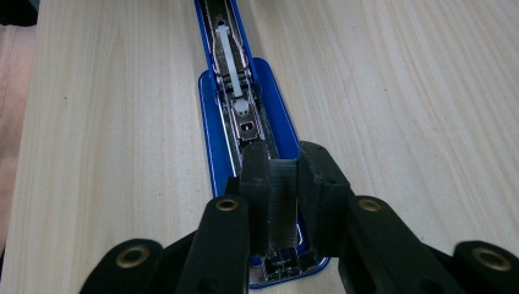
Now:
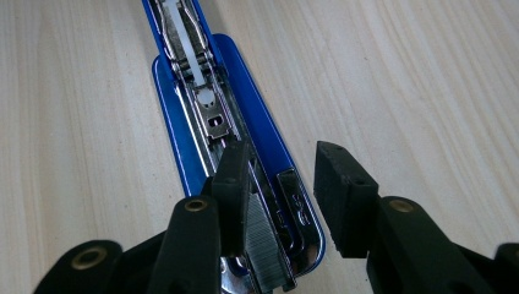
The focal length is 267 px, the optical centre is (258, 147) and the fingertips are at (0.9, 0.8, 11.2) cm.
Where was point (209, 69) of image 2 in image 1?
[247, 85]
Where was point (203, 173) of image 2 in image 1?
[231, 172]
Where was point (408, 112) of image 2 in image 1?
[421, 140]
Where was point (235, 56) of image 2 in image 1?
[269, 77]
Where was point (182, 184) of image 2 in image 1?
[211, 180]
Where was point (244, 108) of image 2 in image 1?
[272, 121]
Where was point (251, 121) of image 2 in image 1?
[277, 132]
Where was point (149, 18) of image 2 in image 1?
[203, 40]
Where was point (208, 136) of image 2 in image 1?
[239, 138]
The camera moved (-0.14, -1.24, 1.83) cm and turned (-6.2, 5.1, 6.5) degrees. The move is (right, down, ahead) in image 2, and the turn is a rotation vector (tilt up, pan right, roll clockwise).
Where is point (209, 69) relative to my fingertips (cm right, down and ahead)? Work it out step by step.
In image 1: (247, 85)
Lens distortion: small
Corrected for the turn = (247, 85) rotated by (6.2, -5.1, -6.5) degrees = (213, 56)
Parallax in y = 56 - 69 = -13 px
Pixels from centre = 56 - 147 = -91 px
Depth = (focal length * move down - pixels from centre * move ahead) / parallax = (267 * (-1.24) - (-91) * 1.83) / (-13) = (-331.08 - (-166.53)) / (-13) = -164.55 / (-13) = 12.7 cm
Right of the camera = (x - centre x) * depth / focal length = (209 - 258) * 12.7 / 267 = -2.3 cm
Down from the camera = (y - centre y) * depth / focal length = (69 - 147) * 12.7 / 267 = -3.7 cm
Offset = (right, down, depth) - fingertips = (-2.3, -3.7, 12.7) - (0.9, 0.8, 11.2) = (-3.2, -4.5, 1.5) cm
Is that point where the fingertips would close? no
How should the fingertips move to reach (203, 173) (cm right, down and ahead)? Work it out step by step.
In image 1: (231, 172)
Lens distortion: small
Corrected for the turn = (231, 172) rotated by (6.2, -5.1, -6.5) degrees = (208, 147)
Parallax in y = 147 - 173 = -26 px
Pixels from centre = 147 - 147 = 0 px
Depth = (focal length * move down - pixels from centre * move ahead) / parallax = (267 * (-1.24) - 0 * 1.83) / (-26) = (-331.08 - 0) / (-26) = -331.08 / (-26) = 12.7 cm
Right of the camera = (x - centre x) * depth / focal length = (203 - 258) * 12.7 / 267 = -2.6 cm
Down from the camera = (y - centre y) * depth / focal length = (173 - 147) * 12.7 / 267 = 1.2 cm
Offset = (right, down, depth) - fingertips = (-2.6, 1.2, 12.7) - (0.9, 0.8, 11.2) = (-3.5, 0.4, 1.5) cm
Is that point where the fingertips would close? maybe
